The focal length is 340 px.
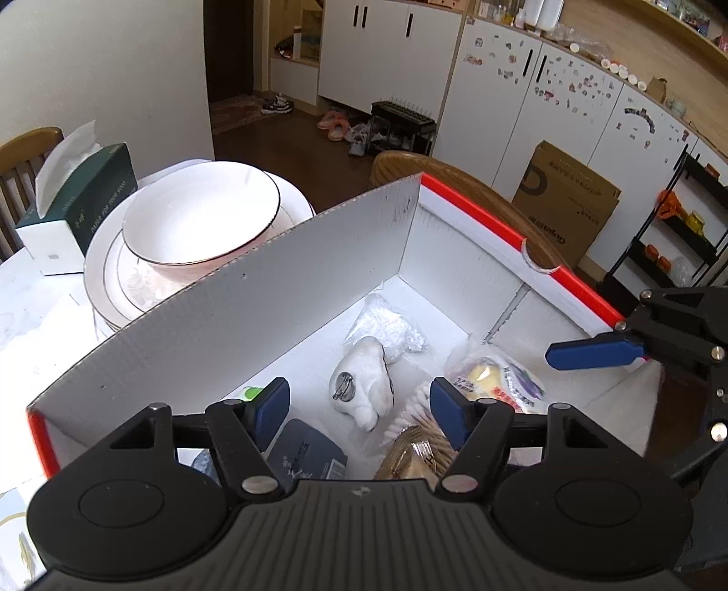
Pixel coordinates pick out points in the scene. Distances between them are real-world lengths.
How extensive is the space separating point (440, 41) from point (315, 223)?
1.792 m

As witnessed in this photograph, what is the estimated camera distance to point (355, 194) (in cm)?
166.9

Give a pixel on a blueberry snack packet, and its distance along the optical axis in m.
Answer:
(496, 377), 0.192 m

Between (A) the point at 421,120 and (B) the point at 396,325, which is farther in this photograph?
(A) the point at 421,120

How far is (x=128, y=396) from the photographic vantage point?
0.142 meters

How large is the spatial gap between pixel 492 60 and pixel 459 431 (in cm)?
176.2

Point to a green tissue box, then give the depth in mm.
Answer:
(78, 204), 228 mm

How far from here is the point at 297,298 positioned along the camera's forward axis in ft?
0.697

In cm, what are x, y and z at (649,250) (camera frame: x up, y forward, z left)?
(24.8, 116.4, -136.2)

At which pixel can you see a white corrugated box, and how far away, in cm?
(236, 318), 17.8 cm

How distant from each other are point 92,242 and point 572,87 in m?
1.704

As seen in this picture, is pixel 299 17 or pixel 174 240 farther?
pixel 299 17

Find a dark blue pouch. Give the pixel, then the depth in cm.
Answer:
(304,454), 16.2 cm

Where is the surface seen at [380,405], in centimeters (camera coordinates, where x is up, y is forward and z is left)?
(-5.8, 18.8, -1.1)

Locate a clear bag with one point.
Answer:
(386,326)

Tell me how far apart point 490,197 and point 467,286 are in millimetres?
172

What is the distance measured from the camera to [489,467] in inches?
2.51

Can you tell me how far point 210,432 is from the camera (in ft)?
0.268

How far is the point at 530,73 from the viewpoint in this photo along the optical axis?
45.74 inches

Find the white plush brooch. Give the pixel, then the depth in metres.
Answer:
[364, 383], 0.196 metres

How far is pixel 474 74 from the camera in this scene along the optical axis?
134.6cm

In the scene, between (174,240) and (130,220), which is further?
(174,240)

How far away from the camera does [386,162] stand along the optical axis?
1.423 ft
